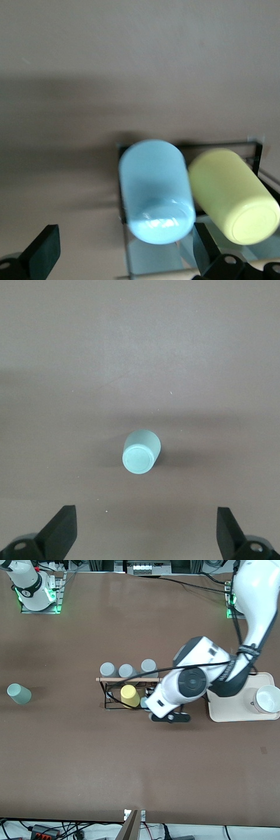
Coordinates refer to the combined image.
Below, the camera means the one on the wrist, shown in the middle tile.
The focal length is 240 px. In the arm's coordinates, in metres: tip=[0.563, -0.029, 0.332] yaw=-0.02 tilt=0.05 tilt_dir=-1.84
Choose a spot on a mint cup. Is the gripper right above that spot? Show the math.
Mint cup: pixel (140, 452)
Where the gripper would land: (160, 428)
Error right in the picture ≈ -0.032 m
Error up in the picture ≈ -0.027 m
Picture right, in the arm's axes = (cos(yaw), sin(yaw)) = (cos(-0.02), sin(-0.02)) = (1.000, -0.020)
Picture up, in the arm's axes = (-sin(yaw), cos(yaw)) = (0.020, 1.000)
Move = error right * picture right + error up * picture up = -0.032 * (1.000, -0.020) + (-0.027) * (0.020, 1.000) = (-0.033, -0.026) m
Goal = tip + move = (0.563, -0.029) + (-0.033, -0.026) = (0.530, -0.055) m
Distance to move = sqrt((-0.033)^2 + (-0.026)^2) = 0.042 m
Lined up (within 0.02 m)? 0.042 >= 0.02, so no
